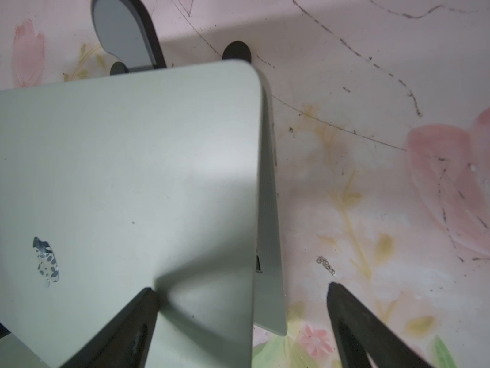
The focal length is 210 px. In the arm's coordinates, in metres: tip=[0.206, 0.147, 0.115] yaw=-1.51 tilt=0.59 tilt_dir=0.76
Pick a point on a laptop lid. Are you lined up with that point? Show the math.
Laptop lid: at (108, 159)
Spot straight below the gripper: (267, 262)
Gap right in the image ≈ -0.069 m
Gap up in the image ≈ 0.059 m
Image right, in the arm's axes = (cos(yaw), sin(yaw)) = (cos(-1.51), sin(-1.51)) = (0.061, -0.998)
Image up, in the arm's axes = (-sin(yaw), cos(yaw)) = (0.998, 0.061)
Move = gap right · image right + gap up · image up = -0.069 · (0.061, -0.998) + 0.059 · (0.998, 0.061) = (0.055, 0.072) m
Goal = tip + move = (0.206, 0.147) + (0.055, 0.072) = (0.261, 0.219) m
Length of the move = √(0.055² + 0.072²) = 0.091 m
Lined up (within 0.02 m)? 0.091 ≥ 0.02, so no
